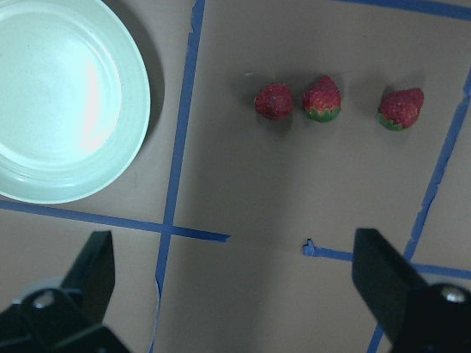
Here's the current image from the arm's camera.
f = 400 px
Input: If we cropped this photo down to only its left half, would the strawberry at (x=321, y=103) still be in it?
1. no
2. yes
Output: 1
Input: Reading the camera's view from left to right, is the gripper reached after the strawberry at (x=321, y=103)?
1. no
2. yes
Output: 1
